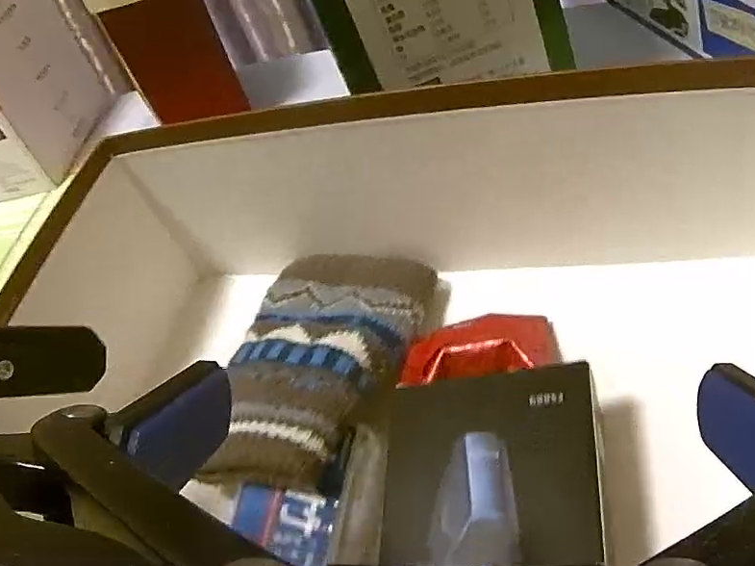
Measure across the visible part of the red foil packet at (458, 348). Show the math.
Physical size ≈ 6.7 cm
Endpoints: (406, 356), (555, 334)
Apparent size = sqrt((555 - 406)^2 + (356 - 334)^2) = 151 px
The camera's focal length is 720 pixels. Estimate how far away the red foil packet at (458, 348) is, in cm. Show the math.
Distance from the camera = focal length * physical size / apparent size = 720 * 6.7 / 151 = 31.9 cm
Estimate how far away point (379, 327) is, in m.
0.326
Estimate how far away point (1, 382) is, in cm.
14.7
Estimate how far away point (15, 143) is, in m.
0.532
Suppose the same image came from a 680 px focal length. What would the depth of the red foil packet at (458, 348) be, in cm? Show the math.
Distance from the camera = focal length * physical size / apparent size = 680 * 6.7 / 151 = 30.2 cm
